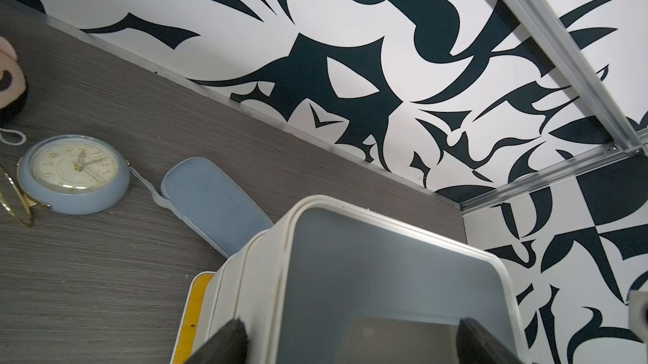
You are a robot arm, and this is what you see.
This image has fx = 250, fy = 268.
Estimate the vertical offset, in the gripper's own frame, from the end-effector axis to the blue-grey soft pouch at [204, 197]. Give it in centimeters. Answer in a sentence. The up/down offset of the blue-grey soft pouch at [204, 197] from the tool axis, in the gripper's frame, is 7.6 cm down.
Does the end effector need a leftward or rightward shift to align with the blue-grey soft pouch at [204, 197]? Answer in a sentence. With respect to the fingers, the blue-grey soft pouch at [204, 197] is located on the left.
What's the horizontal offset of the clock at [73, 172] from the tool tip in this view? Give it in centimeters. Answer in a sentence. Seen from the wrist camera, the clock at [73, 172] is offset from the fingertips by 30.7 cm left.
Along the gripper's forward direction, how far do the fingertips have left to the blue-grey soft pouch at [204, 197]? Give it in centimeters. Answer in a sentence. Counting only the direction the gripper points, the blue-grey soft pouch at [204, 197] is ahead of the jaw tips by 25.5 cm.
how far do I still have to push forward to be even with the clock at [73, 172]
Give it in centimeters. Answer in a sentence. Depth-wise, along the approach, the clock at [73, 172] lies in front of the fingers by 19.6 cm.
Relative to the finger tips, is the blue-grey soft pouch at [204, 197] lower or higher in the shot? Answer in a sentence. The blue-grey soft pouch at [204, 197] is higher in the shot.
